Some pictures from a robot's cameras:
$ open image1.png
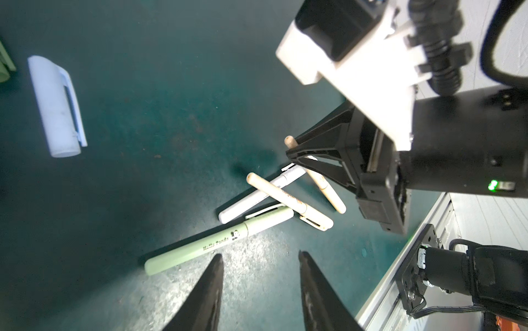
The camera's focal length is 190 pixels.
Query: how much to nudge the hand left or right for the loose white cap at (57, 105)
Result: 4.9 inches left
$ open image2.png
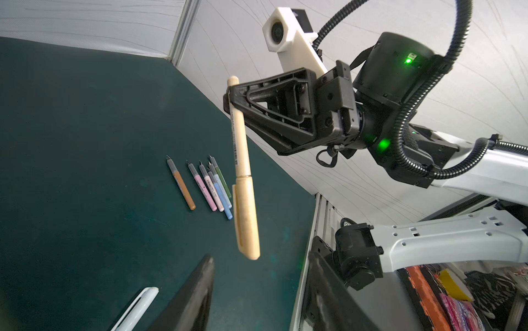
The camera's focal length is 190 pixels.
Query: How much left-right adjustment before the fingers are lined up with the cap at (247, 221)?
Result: 0.3 inches left
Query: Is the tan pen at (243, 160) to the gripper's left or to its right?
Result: left
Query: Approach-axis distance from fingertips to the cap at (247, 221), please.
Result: 1.5 inches
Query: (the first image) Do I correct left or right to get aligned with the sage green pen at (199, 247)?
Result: left
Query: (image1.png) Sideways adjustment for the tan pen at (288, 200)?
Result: 1.2 inches right
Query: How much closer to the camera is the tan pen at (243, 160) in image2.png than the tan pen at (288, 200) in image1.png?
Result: 2.0 inches
